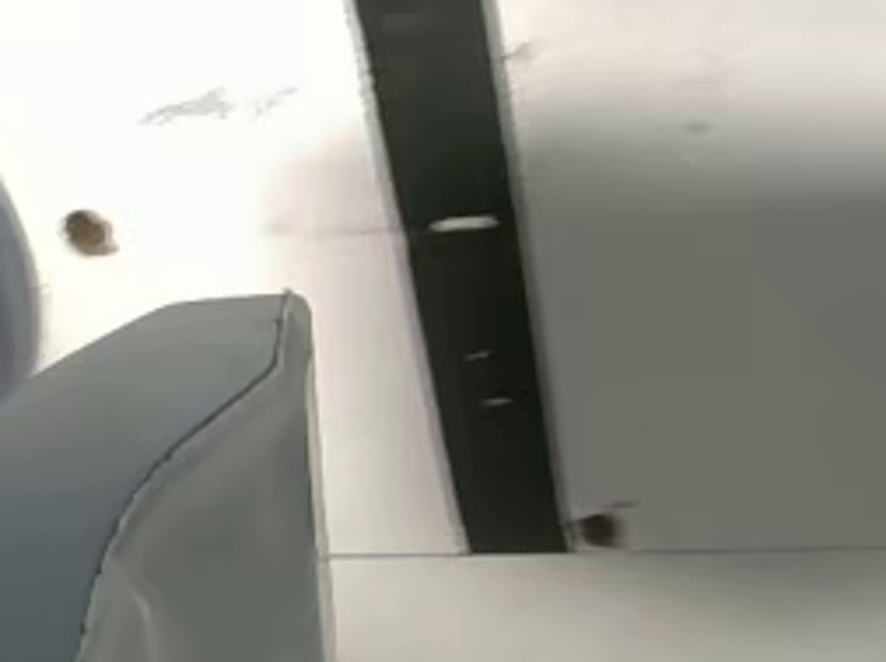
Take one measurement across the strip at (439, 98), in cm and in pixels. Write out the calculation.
Real size ≈ 1.9 cm
Edge pixels: (374, 109), (502, 89)
Size in pixels = sqrt((502 - 374)^2 + (109 - 89)^2) = 130 px
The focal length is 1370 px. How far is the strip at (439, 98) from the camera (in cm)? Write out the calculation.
Distance from the camera = focal length * real size / size in pixels = 1370 * 1.9 / 130 = 20.0 cm
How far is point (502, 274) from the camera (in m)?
0.22
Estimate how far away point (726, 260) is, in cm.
20.7
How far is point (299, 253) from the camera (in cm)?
22.2
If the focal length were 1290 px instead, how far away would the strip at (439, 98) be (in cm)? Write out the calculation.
Distance from the camera = focal length * real size / size in pixels = 1290 * 1.9 / 130 = 18.9 cm
